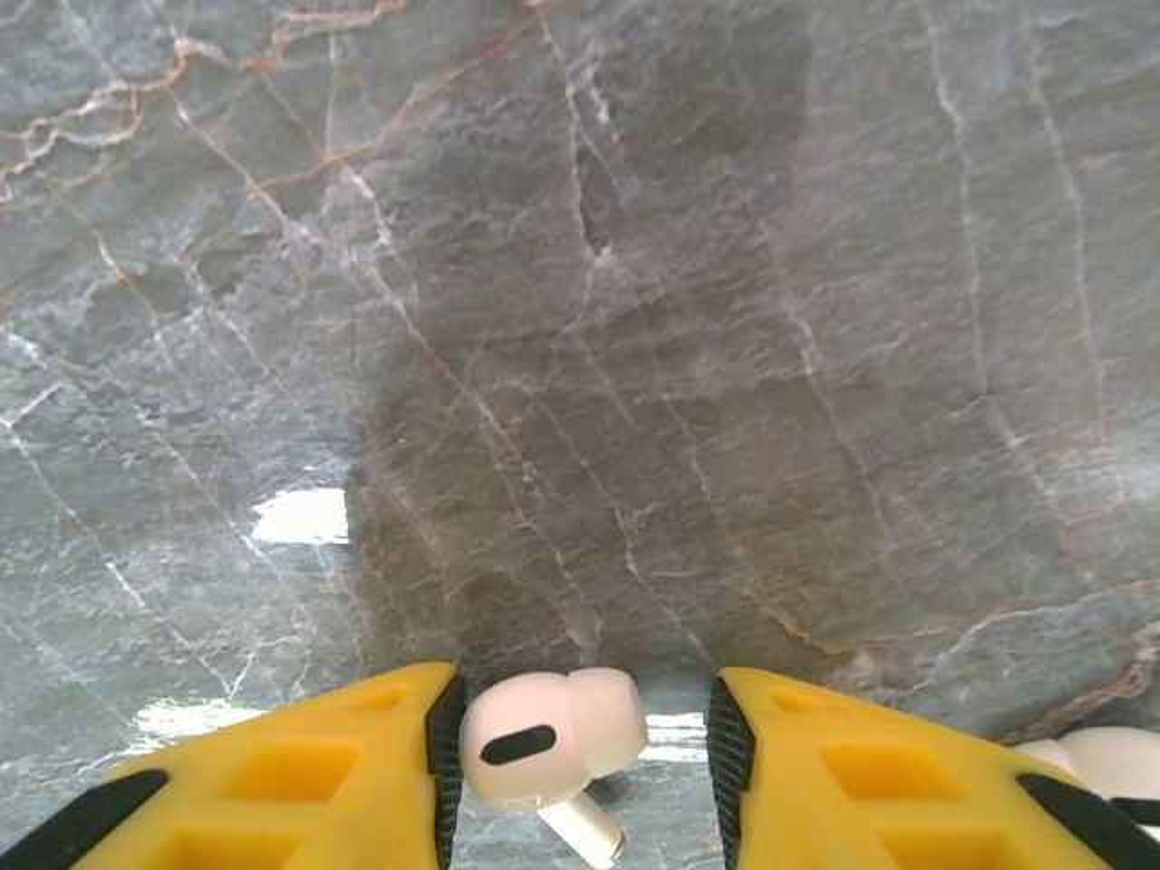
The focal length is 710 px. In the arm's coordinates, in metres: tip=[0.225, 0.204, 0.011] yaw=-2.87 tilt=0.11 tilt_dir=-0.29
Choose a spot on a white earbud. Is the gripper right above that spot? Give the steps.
White earbud: at (541, 734)
Where the gripper would land: (590, 695)
Error right in the image ≈ -0.004 m
Error up in the image ≈ 0.005 m, ignoring height (the point only appears below the landing spot because of the viewpoint)
Image right, in the arm's axes = (cos(yaw), sin(yaw)) = (cos(-2.87), sin(-2.87)) = (-0.963, -0.268)
Image up, in the arm's axes = (-sin(yaw), cos(yaw)) = (0.268, -0.963)
Move = error right × image right + error up × image up = -0.004 × (-0.963, -0.268) + 0.005 × (0.268, -0.963) = (0.005, -0.004) m
Target = tip + move = (0.225, 0.204) + (0.005, -0.004) = (0.230, 0.200) m
Distance to move = √(0.005² + (-0.004)²) = 0.006 m
Lined up (within 0.02 m)? 0.006 < 0.02, so yes
